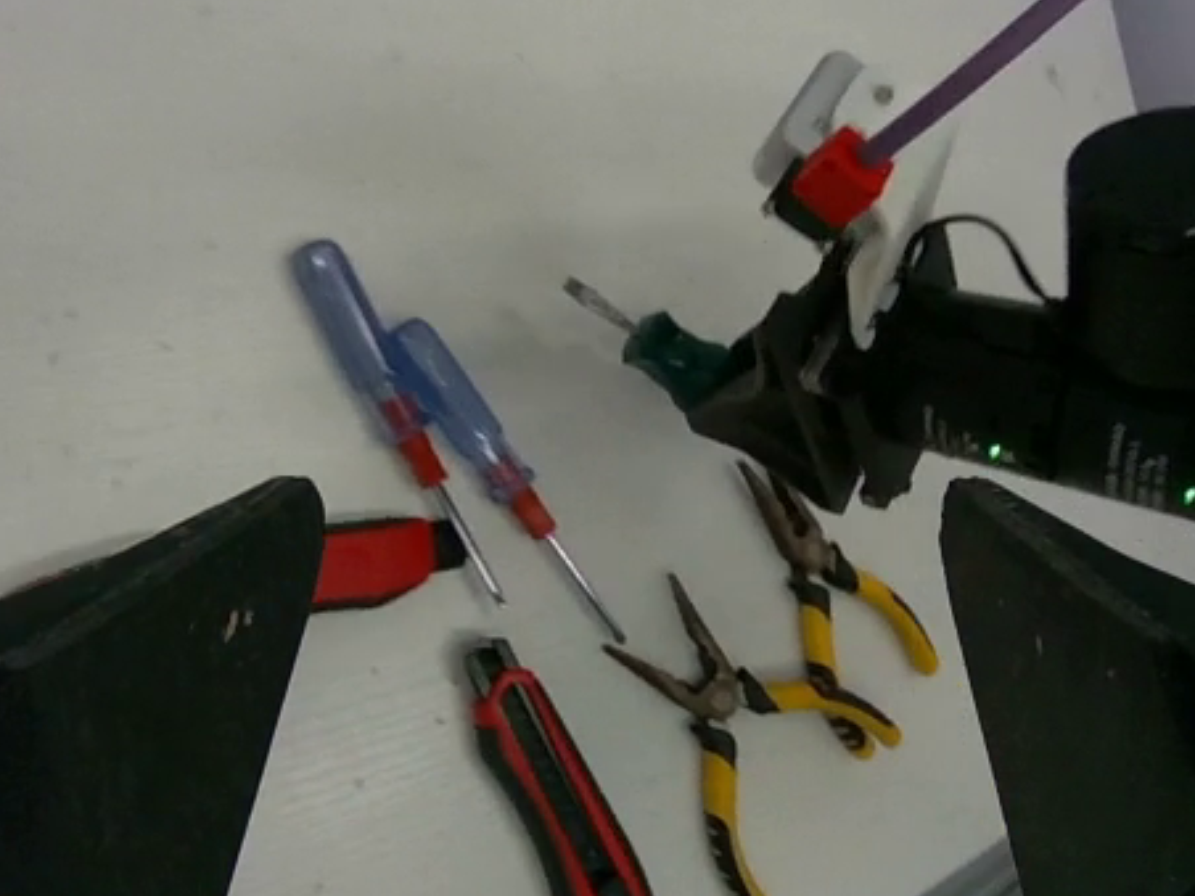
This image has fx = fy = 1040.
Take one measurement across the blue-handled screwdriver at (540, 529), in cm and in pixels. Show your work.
True span ≈ 16.3 cm
Edges: (396, 327), (620, 641)
Span in pixels = √((620 - 396)² + (641 - 327)²) = 386 px
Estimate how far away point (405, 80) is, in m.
0.425
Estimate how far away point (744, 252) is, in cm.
51.9
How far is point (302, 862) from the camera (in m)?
0.361
